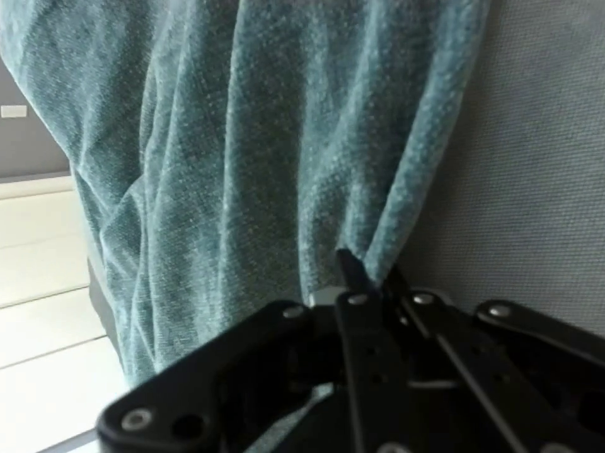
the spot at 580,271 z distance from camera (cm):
16.2
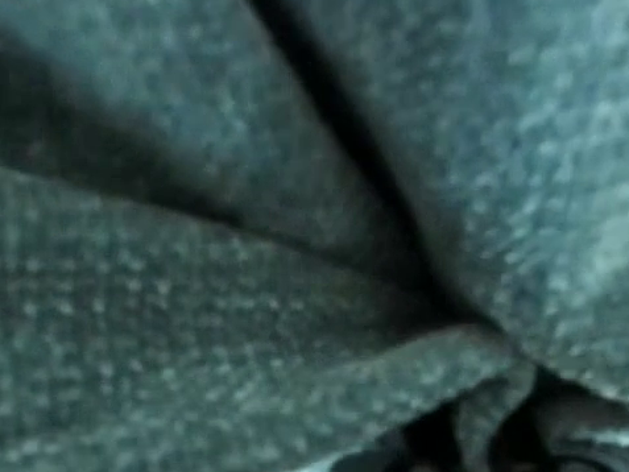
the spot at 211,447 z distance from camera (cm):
11.9
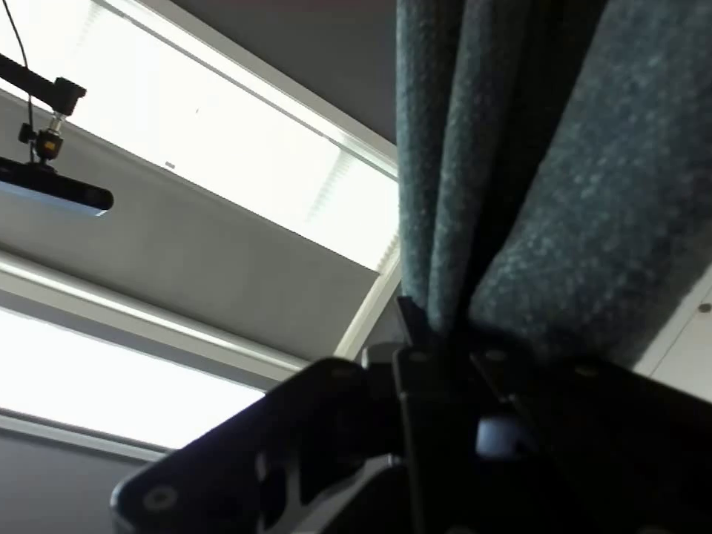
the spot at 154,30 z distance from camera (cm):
197.1
